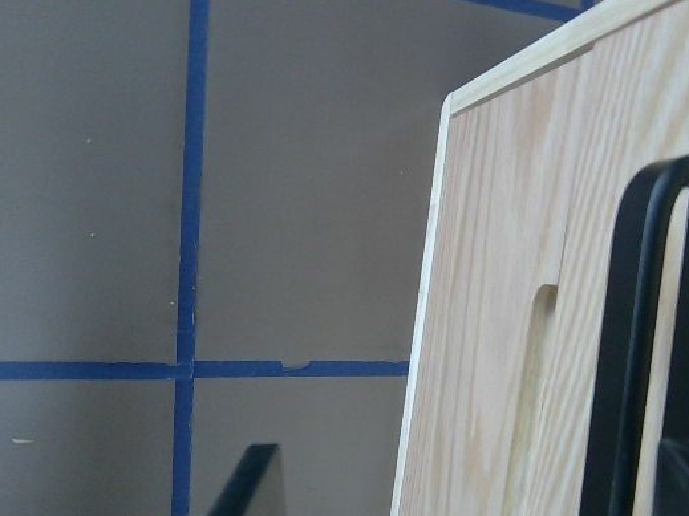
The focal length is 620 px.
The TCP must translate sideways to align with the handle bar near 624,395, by 36mm to the right.
